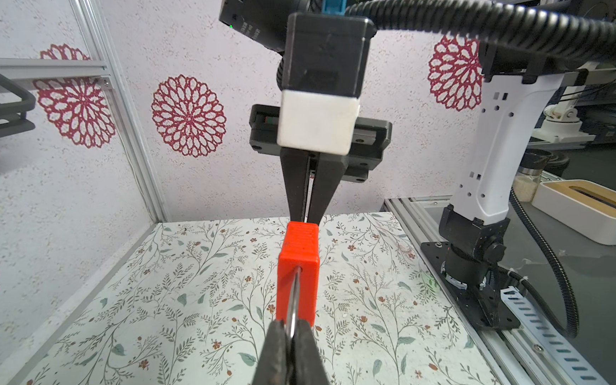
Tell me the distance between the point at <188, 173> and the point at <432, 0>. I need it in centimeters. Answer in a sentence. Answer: The estimated distance from the point at <432, 0> to the point at <188, 173> is 73.7 cm.
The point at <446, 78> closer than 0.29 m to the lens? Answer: No
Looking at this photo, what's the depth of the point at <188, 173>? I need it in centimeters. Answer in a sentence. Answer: The point at <188, 173> appears at a camera distance of 70.5 cm.
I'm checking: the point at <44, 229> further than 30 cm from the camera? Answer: Yes
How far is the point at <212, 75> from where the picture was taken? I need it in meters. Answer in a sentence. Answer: Relative to the camera, the point at <212, 75> sits at a depth of 0.600 m.
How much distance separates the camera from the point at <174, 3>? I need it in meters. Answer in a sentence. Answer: In this image, the depth of the point at <174, 3> is roughly 0.535 m.
